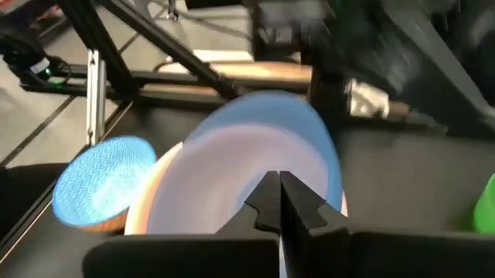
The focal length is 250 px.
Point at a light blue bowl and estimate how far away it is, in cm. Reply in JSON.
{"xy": [100, 182], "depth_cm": 32.6}
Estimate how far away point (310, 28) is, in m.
0.15
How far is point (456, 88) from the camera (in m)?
0.11
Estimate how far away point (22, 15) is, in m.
0.43
